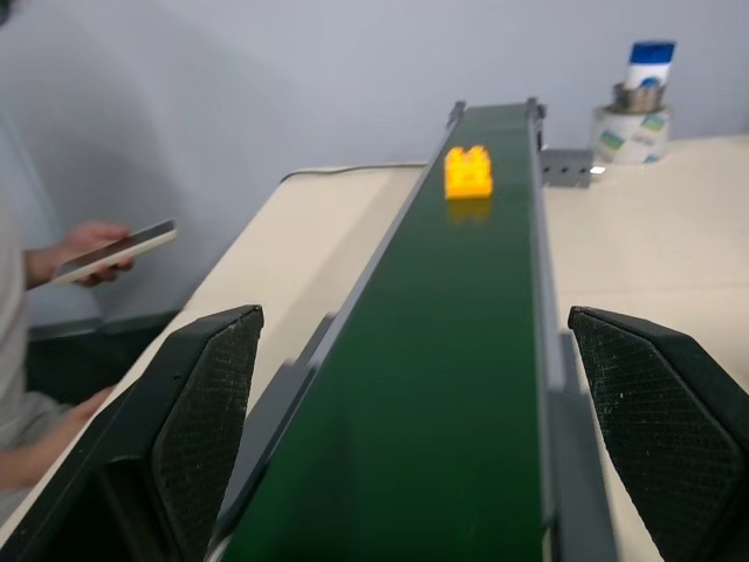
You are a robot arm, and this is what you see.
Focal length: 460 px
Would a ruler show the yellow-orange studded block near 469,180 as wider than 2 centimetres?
Yes.

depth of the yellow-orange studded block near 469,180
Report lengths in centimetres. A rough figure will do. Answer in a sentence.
The yellow-orange studded block near 469,180 lies at roughly 33 centimetres from the camera.

